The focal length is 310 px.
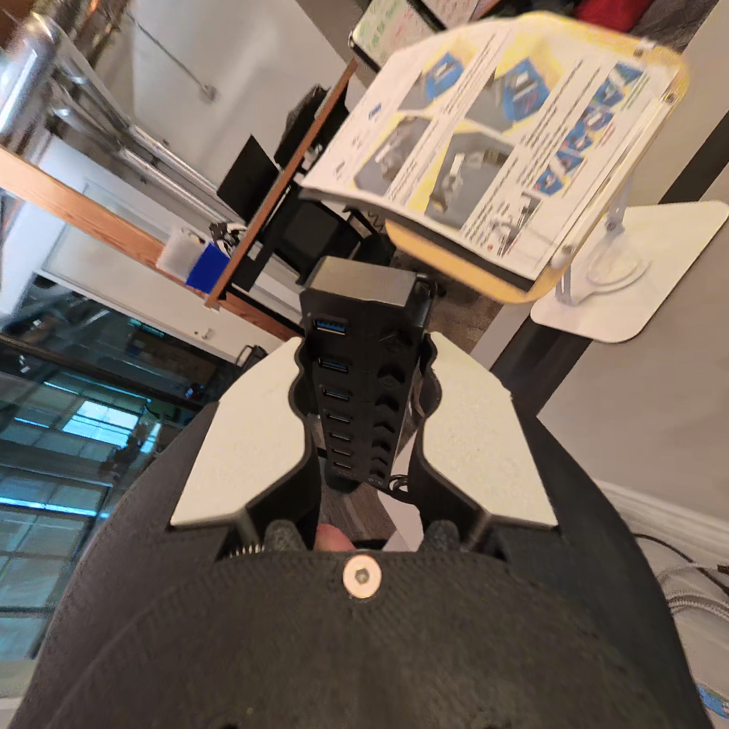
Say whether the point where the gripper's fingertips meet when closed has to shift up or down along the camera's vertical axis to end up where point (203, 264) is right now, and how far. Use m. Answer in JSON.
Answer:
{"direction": "up", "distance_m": 0.423}

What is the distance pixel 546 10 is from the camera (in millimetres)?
1988

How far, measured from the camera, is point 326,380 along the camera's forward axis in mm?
134

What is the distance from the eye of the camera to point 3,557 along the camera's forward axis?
3709 millimetres

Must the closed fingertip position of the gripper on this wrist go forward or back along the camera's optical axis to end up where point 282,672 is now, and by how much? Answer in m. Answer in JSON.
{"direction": "back", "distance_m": 0.103}

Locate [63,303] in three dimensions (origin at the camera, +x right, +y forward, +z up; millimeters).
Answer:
(-3333, 3383, 670)

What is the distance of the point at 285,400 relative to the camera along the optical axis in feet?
0.298

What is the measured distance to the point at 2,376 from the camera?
298.7 centimetres

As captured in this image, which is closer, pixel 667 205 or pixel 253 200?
pixel 667 205

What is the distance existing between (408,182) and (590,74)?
0.237m

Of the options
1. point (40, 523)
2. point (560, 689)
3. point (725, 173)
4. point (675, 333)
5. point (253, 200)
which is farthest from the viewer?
point (40, 523)

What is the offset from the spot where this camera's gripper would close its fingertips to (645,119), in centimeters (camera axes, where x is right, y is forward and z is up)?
(31.5, 20.1, 26.5)

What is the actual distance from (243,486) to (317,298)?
6.5 centimetres

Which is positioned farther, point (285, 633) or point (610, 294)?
point (610, 294)

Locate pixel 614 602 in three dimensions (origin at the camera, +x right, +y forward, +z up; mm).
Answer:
(40, 49, -38)

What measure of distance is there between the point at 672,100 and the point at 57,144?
4062 millimetres

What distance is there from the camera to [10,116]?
1.773 m

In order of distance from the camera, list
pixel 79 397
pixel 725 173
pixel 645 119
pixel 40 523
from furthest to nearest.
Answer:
1. pixel 40 523
2. pixel 79 397
3. pixel 725 173
4. pixel 645 119

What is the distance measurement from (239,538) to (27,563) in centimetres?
610.9

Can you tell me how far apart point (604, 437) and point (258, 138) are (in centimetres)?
454.8

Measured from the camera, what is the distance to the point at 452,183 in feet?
1.297

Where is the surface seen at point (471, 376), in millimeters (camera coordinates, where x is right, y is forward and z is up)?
(35, 100, -4)

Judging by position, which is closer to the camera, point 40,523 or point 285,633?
point 285,633

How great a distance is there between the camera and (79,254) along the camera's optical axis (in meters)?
2.963

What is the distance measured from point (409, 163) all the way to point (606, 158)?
22.9 cm

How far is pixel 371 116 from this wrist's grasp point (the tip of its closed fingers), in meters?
0.520

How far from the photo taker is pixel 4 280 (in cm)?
277.7
